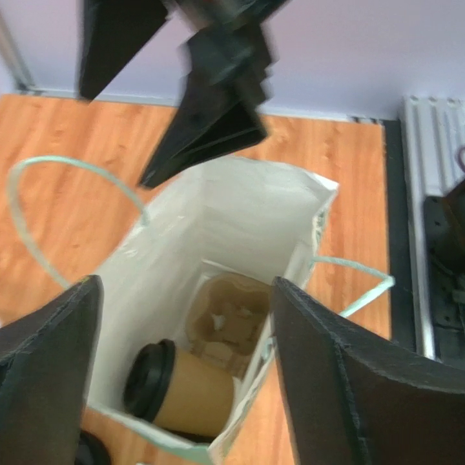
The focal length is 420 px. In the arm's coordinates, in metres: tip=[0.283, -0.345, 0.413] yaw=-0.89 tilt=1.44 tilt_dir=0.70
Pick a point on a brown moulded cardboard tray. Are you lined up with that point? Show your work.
Brown moulded cardboard tray: at (232, 318)
Spot straight below the gripper: (219, 420)
Gap right in the image: about 0.017 m
Gap up in the image: about 0.119 m
Image right, in the arm's axes = (cos(yaw), sin(yaw)) = (cos(-0.89), sin(-0.89)) = (0.629, -0.777)
Image up, in the arm's axes = (-sin(yaw), cos(yaw)) = (0.777, 0.629)
Move = gap right * image right + gap up * image up = 0.017 * (0.629, -0.777) + 0.119 * (0.777, 0.629) = (0.103, 0.062) m
Goal = tip + move = (0.283, -0.345) + (0.103, 0.062) = (0.386, -0.283) m
Length of the move = sqrt(0.103^2 + 0.062^2) = 0.120 m
Lined up (within 0.02 m)? 0.120 >= 0.02, so no
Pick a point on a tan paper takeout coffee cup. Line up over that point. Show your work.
Tan paper takeout coffee cup: at (194, 392)
Spot straight below the gripper: (219, 420)
Gap right in the image: about -0.021 m
Gap up in the image: about 0.020 m
Image right, in the arm's axes = (cos(yaw), sin(yaw)) = (cos(-0.89), sin(-0.89)) = (0.629, -0.777)
Image up, in the arm's axes = (-sin(yaw), cos(yaw)) = (0.777, 0.629)
Move = gap right * image right + gap up * image up = -0.021 * (0.629, -0.777) + 0.020 * (0.777, 0.629) = (0.002, 0.029) m
Goal = tip + move = (0.283, -0.345) + (0.002, 0.029) = (0.285, -0.316) m
Length of the move = sqrt(0.002^2 + 0.029^2) = 0.029 m
Lined up to begin with (within 0.02 m)? 0.029 >= 0.02, so no
